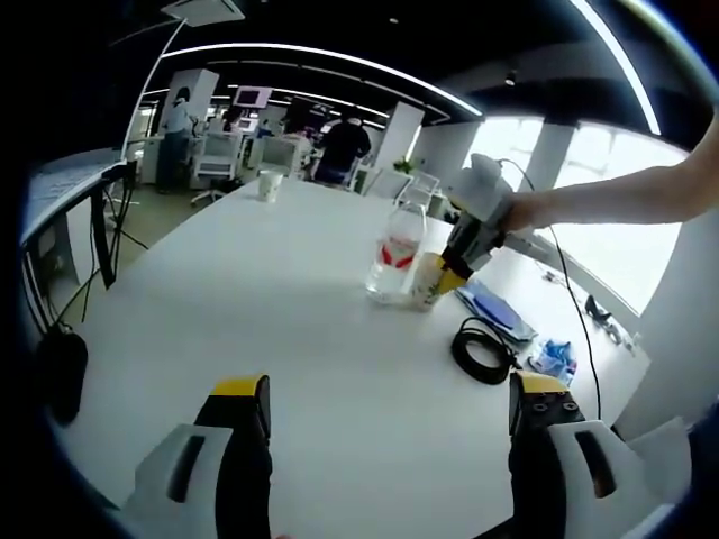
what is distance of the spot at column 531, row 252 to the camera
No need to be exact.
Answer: 220cm
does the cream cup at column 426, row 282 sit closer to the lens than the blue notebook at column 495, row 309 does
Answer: yes
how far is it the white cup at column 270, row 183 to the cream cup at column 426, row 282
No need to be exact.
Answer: 51cm
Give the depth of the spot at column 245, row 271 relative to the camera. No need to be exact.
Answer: 31cm
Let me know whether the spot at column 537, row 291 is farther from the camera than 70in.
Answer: no
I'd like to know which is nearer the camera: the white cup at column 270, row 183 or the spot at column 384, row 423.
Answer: the spot at column 384, row 423
